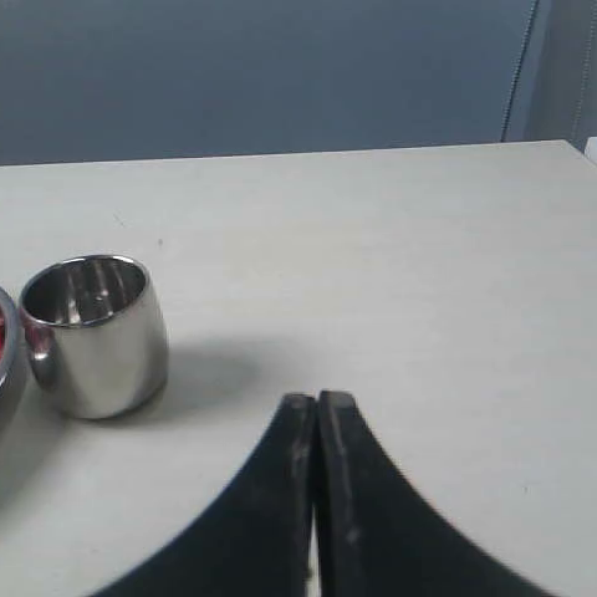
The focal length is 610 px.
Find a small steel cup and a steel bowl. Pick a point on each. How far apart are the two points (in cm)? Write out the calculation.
Small steel cup: pixel (91, 367), depth: about 32.4 cm
Steel bowl: pixel (5, 382), depth: about 33.5 cm
Difference in the image plane: about 5.1 cm
Depth difference = 33.5 - 32.4 = 1.1 cm
Distance = sqrt(difference in the image plane^2 + depth difference^2) = sqrt(5.1^2 + 1.1^2) = 5.2 cm
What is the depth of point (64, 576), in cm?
28.1
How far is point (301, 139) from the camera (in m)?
1.030
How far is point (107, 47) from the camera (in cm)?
91.1
